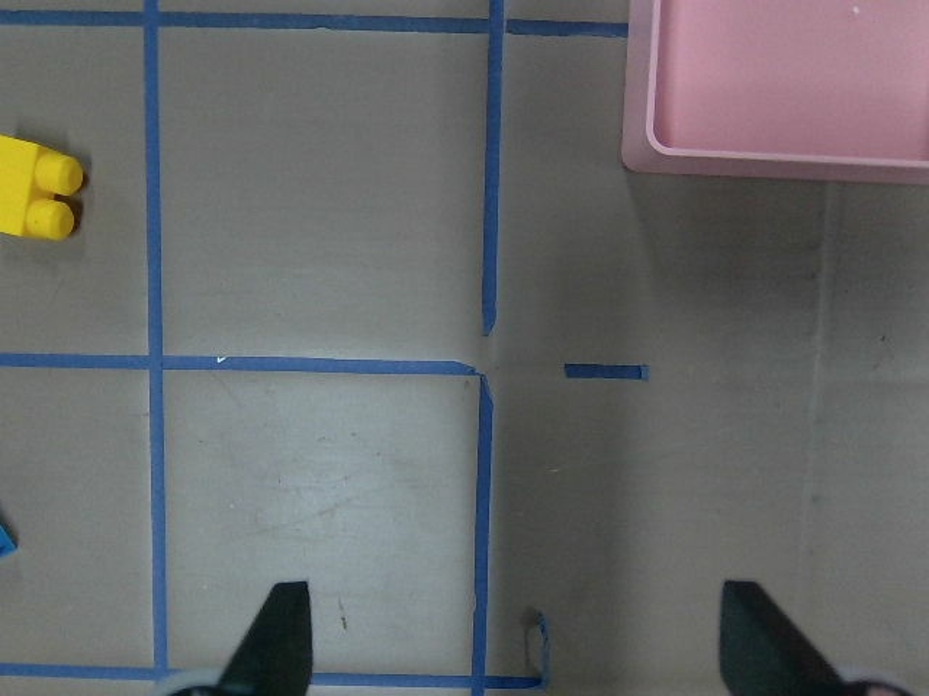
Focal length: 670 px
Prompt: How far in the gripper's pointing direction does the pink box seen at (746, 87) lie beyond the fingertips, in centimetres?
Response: 33.3

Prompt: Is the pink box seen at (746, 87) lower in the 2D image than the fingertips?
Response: no

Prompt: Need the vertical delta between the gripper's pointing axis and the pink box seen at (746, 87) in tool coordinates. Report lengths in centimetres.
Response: up 20.4

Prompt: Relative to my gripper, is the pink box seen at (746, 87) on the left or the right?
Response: right

